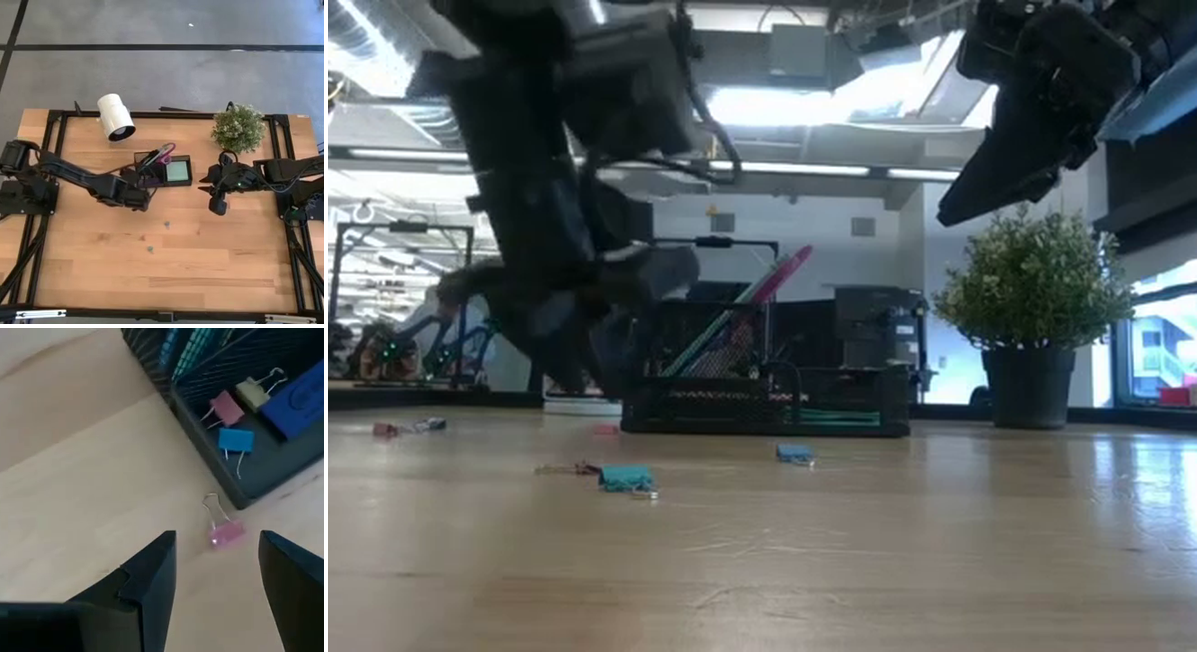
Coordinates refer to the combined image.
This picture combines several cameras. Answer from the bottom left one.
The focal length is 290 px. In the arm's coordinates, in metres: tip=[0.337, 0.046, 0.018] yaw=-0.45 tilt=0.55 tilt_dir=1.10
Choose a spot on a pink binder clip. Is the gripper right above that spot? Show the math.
Pink binder clip: at (225, 534)
Where the gripper would land: (204, 545)
Offset right in the image: about 0.010 m
Offset up in the image: about 0.005 m
Image right, in the arm's axes = (cos(yaw), sin(yaw)) = (cos(-0.45), sin(-0.45)) = (0.900, -0.435)
Image up, in the arm's axes = (-sin(yaw), cos(yaw)) = (0.435, 0.900)
Move = offset right * image right + offset up * image up = 0.010 * (0.900, -0.435) + 0.005 * (0.435, 0.900) = (0.011, 0.000) m
Target = tip + move = (0.337, 0.046) + (0.011, 0.000) = (0.348, 0.046) m
Distance to move = sqrt(0.011^2 + 0.000^2) = 0.011 m
Lined up (within 0.02 m)? 0.011 < 0.02, so yes
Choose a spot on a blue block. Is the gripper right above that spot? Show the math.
Blue block: at (312, 390)
Where the gripper would land: (204, 545)
Offset right in the image: about 0.051 m
Offset up in the image: about 0.072 m
Image right, in the arm's axes = (cos(yaw), sin(yaw)) = (cos(-0.45), sin(-0.45)) = (0.900, -0.435)
Image up, in the arm's axes = (-sin(yaw), cos(yaw)) = (0.435, 0.900)
Move = offset right * image right + offset up * image up = 0.051 * (0.900, -0.435) + 0.072 * (0.435, 0.900) = (0.077, 0.043) m
Target = tip + move = (0.337, 0.046) + (0.077, 0.043) = (0.414, 0.089) m
Distance to move = sqrt(0.077^2 + 0.043^2) = 0.088 m
Lined up (within 0.02 m)? 0.088 >= 0.02, so no
